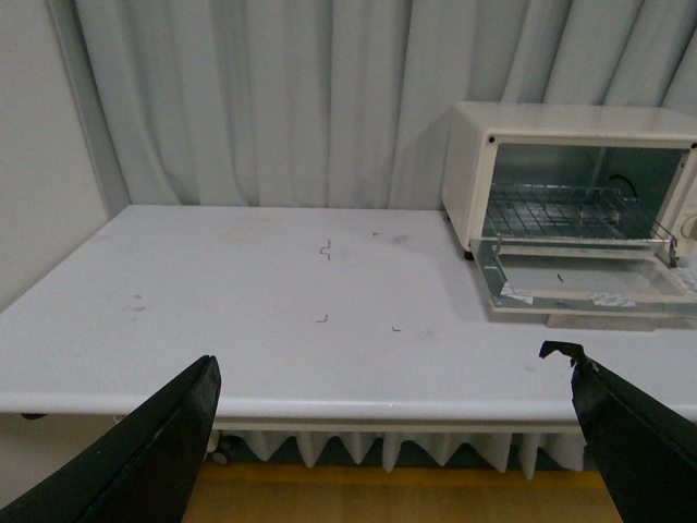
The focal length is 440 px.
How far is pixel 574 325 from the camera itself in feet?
1.709

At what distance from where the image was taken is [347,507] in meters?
0.916

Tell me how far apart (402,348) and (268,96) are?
1.524ft

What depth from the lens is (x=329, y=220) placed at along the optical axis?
80.0 cm

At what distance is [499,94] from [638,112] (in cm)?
21.0

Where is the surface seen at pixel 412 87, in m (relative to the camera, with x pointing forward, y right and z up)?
(0.684, 0.101, 0.284)

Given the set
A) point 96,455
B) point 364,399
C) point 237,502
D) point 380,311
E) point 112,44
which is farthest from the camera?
point 237,502

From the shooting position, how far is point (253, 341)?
0.503m

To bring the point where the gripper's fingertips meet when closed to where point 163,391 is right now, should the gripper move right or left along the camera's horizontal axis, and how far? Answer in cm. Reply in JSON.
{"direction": "left", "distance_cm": 4.4}

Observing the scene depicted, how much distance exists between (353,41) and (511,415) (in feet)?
1.838

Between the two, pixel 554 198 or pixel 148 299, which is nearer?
pixel 148 299

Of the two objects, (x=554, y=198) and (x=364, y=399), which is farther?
(x=554, y=198)

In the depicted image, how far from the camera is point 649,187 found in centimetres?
62.6

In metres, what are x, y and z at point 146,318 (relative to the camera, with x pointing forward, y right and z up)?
(0.537, -0.250, -0.063)

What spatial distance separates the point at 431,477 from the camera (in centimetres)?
94.5

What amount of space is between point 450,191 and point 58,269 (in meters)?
0.610

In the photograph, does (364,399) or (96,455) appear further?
(364,399)

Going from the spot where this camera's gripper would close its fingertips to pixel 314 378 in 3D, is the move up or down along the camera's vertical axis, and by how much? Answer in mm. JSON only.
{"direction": "down", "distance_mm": 94}

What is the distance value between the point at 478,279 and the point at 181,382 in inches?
22.75

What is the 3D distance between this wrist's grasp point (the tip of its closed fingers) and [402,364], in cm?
38.2

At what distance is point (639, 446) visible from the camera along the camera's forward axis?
3.13 inches

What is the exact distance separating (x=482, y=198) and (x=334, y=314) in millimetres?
253

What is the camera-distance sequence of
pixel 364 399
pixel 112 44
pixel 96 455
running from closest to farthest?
1. pixel 96 455
2. pixel 364 399
3. pixel 112 44

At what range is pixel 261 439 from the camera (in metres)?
0.867

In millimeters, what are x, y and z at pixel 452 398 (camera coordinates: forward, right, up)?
(430, 103, -129)

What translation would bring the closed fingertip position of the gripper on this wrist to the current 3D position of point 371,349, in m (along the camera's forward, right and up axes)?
(0.390, 0.018, -0.070)

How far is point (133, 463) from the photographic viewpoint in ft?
0.223
